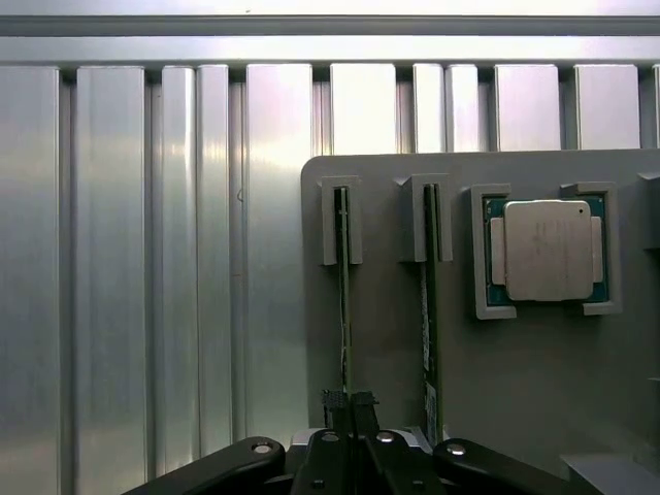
point (x=70, y=385) distance to camera: 18.8 centimeters
the ribbed silver metal table at pixel (x=124, y=257) range from camera: 18.8 centimeters
the flat grey plastic holder plate at pixel (x=537, y=392) camera depth: 18.2 centimeters
range to the ram at pixel (x=344, y=288): 15.9 centimeters
camera range to point (x=316, y=135): 19.5 centimeters
point (x=128, y=281) camera range: 18.8 centimeters
